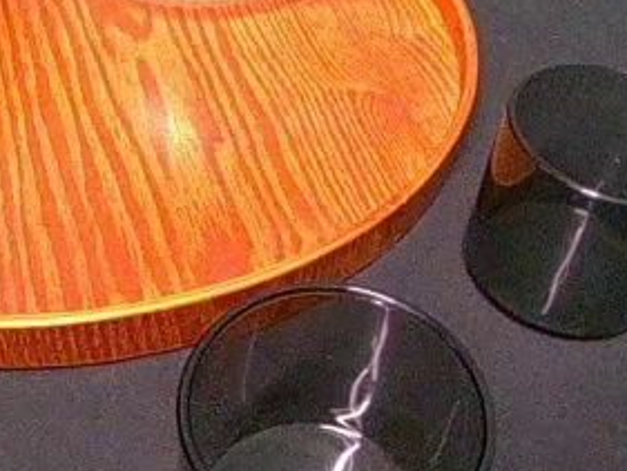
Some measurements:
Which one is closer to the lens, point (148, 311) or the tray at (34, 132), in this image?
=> point (148, 311)
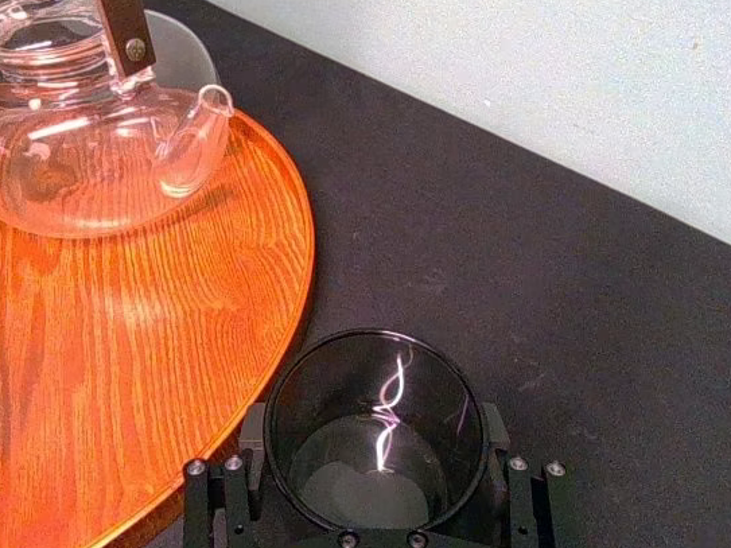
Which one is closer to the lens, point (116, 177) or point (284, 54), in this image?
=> point (116, 177)
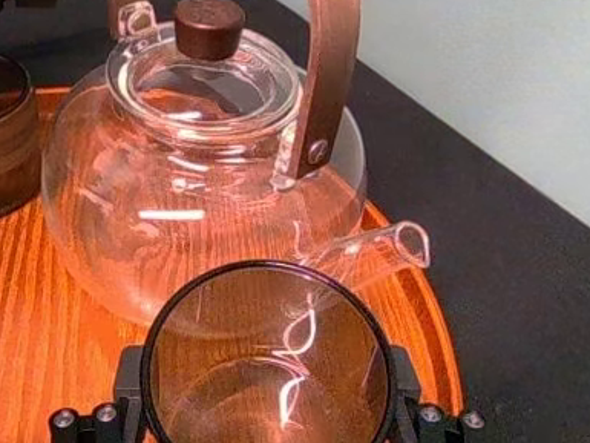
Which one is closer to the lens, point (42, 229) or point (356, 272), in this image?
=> point (356, 272)
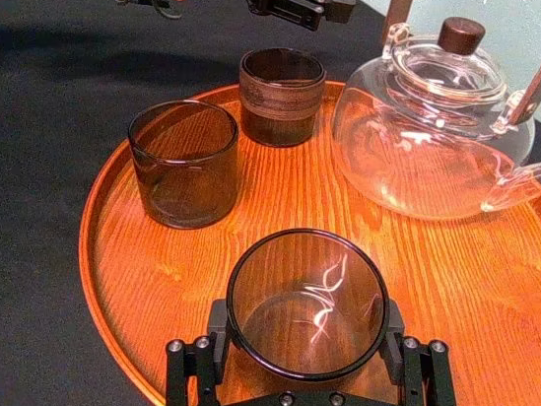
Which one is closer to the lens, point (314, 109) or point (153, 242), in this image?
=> point (153, 242)
